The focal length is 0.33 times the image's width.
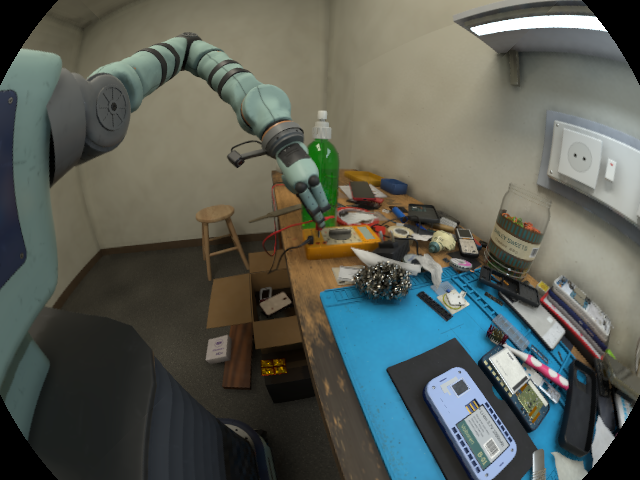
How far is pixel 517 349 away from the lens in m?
0.157

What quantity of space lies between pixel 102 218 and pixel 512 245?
2.790 meters

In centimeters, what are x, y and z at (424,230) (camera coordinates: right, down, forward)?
(23.1, -2.1, 43.5)

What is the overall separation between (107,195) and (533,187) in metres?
2.707

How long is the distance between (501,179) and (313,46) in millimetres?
1749

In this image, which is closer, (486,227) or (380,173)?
(486,227)

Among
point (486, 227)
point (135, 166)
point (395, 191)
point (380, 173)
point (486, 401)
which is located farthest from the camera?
point (135, 166)

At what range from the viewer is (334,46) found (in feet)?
3.752

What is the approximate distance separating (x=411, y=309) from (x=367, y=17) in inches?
51.84

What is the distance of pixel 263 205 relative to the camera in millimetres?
1809

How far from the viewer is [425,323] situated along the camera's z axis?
0.712ft

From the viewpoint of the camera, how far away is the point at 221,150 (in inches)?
58.89

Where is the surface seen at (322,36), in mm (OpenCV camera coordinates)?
(21, -1675, 1198)

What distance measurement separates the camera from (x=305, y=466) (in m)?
0.464

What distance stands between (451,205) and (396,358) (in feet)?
1.638

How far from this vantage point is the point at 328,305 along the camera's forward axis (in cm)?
24.4

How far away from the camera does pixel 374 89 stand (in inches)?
31.59

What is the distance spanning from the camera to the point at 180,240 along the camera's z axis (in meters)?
1.736

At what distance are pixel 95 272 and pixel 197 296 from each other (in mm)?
1395

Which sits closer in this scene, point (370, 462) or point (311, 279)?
point (370, 462)

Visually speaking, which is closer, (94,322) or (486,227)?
(94,322)

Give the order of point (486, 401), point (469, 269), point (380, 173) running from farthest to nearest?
1. point (380, 173)
2. point (469, 269)
3. point (486, 401)

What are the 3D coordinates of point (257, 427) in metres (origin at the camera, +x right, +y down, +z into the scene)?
(-0.249, 0.747, 0.596)
